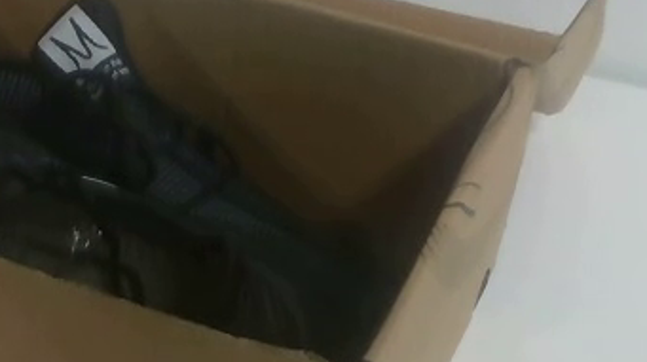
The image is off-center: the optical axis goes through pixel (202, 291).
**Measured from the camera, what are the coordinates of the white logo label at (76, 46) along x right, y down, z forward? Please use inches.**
(-2.1, -4.1, 19.0)

